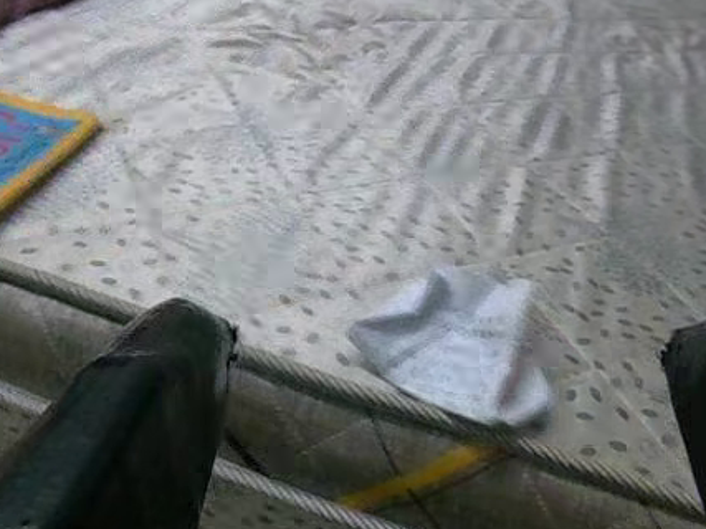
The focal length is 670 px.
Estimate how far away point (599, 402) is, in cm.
36.7
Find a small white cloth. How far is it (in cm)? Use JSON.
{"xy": [453, 343], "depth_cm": 35.8}
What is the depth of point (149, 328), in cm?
8.4
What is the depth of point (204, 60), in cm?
61.1
